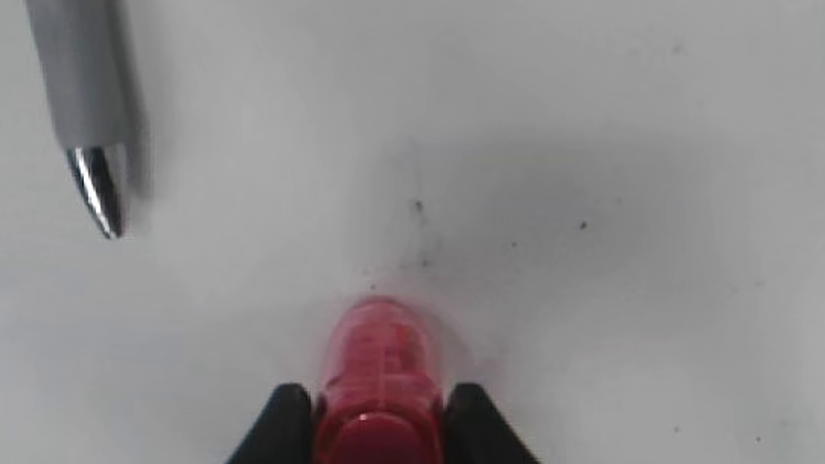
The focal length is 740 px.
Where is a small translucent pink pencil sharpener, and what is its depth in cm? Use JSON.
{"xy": [378, 429], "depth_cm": 10.2}
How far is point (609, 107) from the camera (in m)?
0.123
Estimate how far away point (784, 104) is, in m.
0.122
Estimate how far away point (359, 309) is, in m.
0.132
